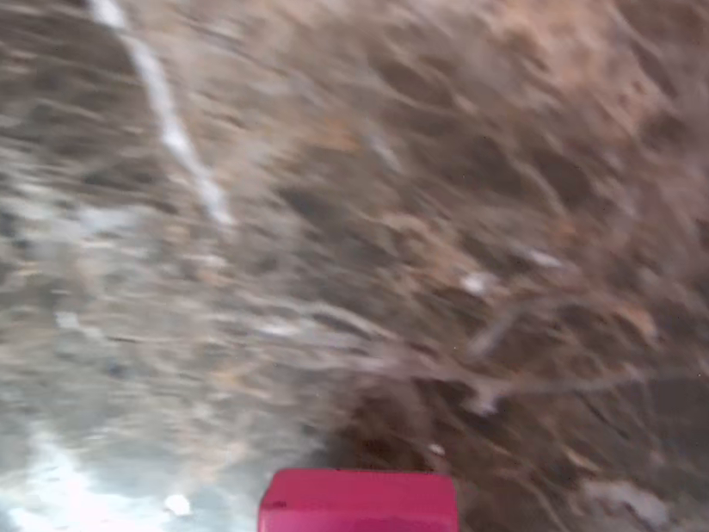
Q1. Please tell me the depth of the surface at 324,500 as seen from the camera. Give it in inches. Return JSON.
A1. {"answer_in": 3.3}

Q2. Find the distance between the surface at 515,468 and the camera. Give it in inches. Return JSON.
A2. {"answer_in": 4.2}

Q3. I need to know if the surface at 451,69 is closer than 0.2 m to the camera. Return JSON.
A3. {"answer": true}

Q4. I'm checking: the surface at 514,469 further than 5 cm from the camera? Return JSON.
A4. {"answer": true}

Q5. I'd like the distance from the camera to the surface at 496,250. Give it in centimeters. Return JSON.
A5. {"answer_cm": 10.5}

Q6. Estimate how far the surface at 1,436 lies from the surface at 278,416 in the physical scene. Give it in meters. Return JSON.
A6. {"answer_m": 0.058}

